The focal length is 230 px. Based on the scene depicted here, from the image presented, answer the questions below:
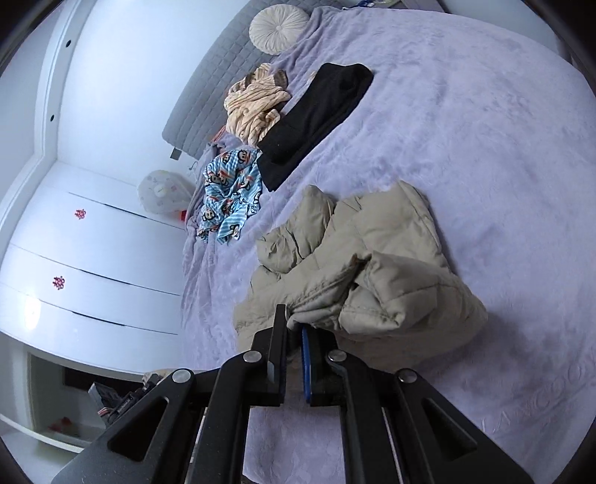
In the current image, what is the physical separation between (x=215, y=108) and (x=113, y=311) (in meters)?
1.748

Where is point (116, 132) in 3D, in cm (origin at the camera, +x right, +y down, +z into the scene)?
(-163.0, -112.8, 142.2)

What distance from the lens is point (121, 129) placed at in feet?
4.649

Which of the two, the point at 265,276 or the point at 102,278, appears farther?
the point at 102,278

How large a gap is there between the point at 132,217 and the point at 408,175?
235.1cm

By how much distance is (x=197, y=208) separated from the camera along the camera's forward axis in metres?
1.381

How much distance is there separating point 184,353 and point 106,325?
0.970m

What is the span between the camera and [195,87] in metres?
1.195

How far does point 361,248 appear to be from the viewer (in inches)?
13.52

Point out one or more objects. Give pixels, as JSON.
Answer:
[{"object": "jacket", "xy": [391, 268]}]

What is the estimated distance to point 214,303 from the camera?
85.8cm

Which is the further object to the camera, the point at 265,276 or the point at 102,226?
the point at 102,226

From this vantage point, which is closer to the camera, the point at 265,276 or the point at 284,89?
the point at 265,276

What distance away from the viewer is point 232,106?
903mm

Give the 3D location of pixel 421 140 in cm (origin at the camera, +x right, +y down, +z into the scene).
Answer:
(23.2, -20.5, 32.8)

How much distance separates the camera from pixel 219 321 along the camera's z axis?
0.772 metres

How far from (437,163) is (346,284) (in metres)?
0.332

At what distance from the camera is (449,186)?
27.7cm
